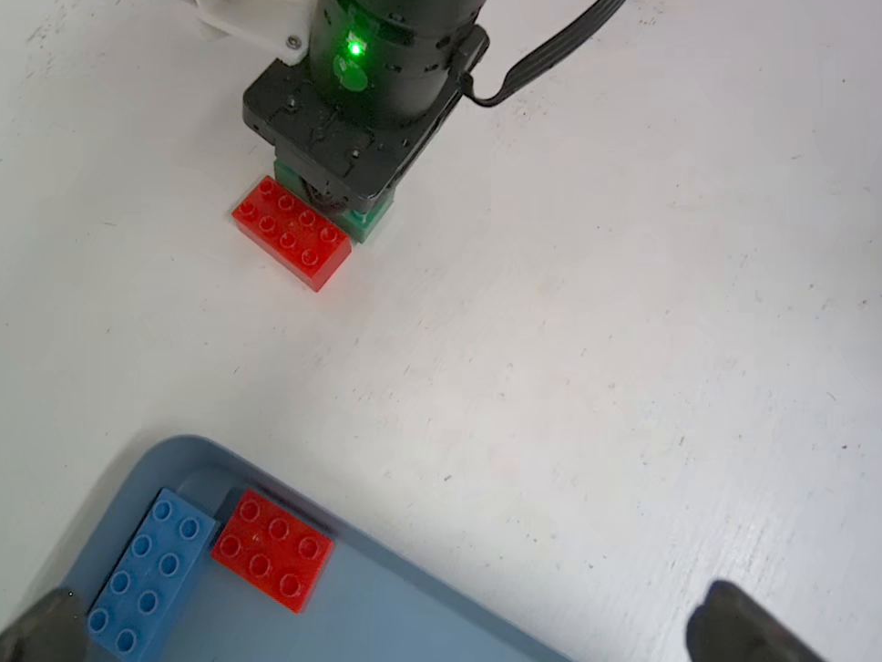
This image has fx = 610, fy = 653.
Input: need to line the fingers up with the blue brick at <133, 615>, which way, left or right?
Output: Easy: left.
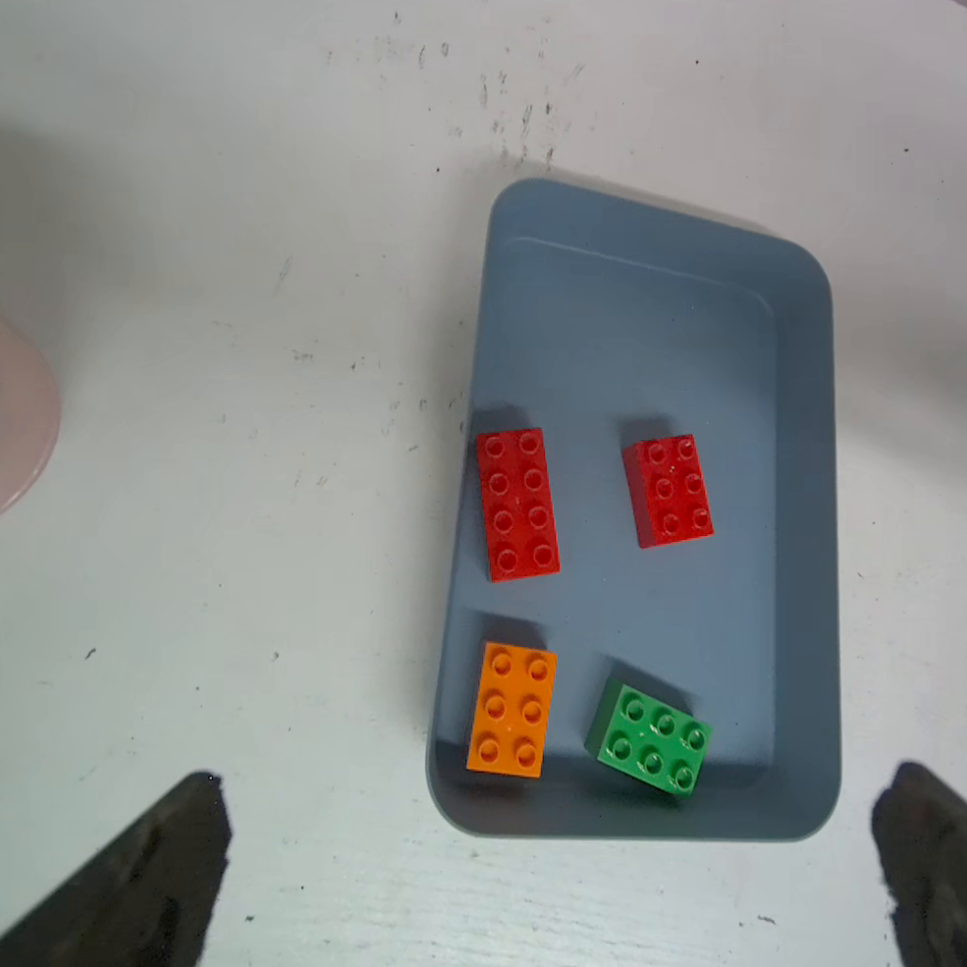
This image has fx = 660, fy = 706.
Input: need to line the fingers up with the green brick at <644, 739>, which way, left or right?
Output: Easy: right.
